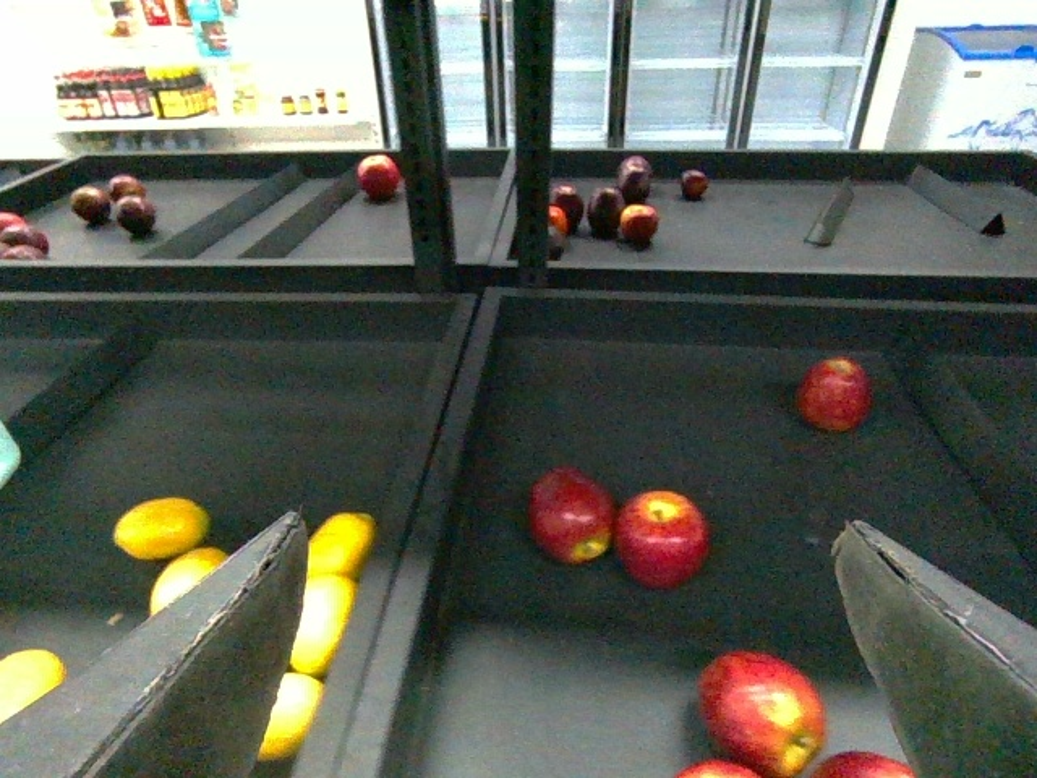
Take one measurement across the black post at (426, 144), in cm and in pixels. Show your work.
Real span: about 5.6 cm
Opposite edges: (400, 147), (444, 143)
Apparent span = sqrt((444 - 400)^2 + (147 - 143)^2) = 44 px
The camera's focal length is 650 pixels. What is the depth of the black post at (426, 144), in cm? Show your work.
Depth = focal length * real span / apparent span = 650 * 5.6 / 44 = 82.7 cm
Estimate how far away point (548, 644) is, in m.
0.546
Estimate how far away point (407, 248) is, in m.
1.228
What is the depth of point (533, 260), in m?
0.917
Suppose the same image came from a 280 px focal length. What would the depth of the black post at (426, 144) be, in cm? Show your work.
Depth = focal length * real span / apparent span = 280 * 5.6 / 44 = 35.6 cm
